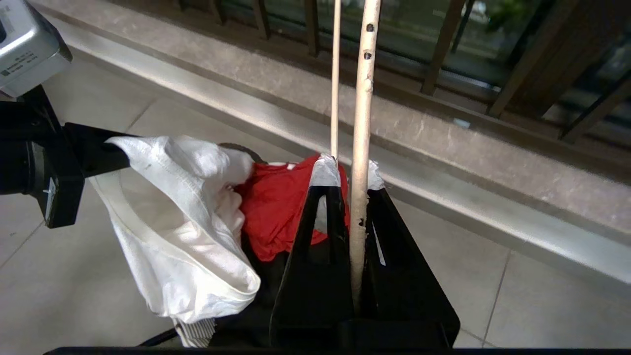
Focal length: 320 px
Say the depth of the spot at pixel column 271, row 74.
74.8cm
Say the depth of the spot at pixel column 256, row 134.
98.1cm
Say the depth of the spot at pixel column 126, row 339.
77.3cm
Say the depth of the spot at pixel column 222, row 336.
47.5cm
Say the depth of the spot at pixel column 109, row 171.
25.8cm
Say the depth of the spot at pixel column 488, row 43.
54.1cm
